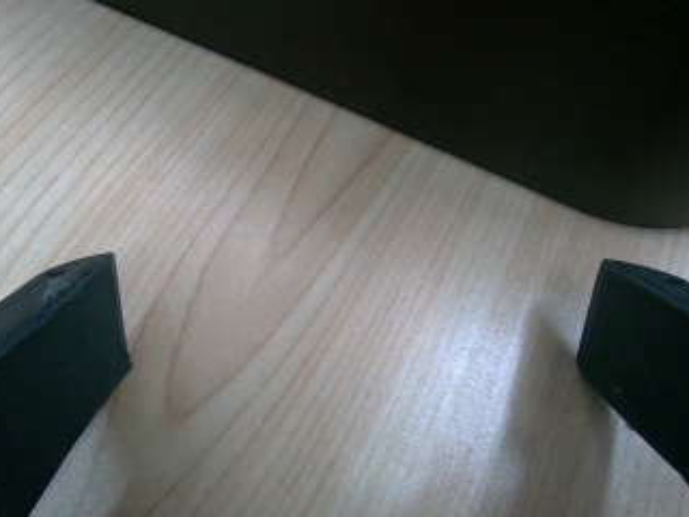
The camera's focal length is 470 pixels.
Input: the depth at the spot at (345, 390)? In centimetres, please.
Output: About 9.2 cm.
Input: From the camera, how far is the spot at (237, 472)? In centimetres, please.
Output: About 8.4 cm.
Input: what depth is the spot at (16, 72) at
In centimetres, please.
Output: About 12.1 cm.
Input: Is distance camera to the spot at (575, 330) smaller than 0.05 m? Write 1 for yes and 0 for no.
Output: 0
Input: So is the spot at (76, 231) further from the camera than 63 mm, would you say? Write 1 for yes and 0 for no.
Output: 1
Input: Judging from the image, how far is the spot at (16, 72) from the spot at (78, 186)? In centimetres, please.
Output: About 4.5 cm.
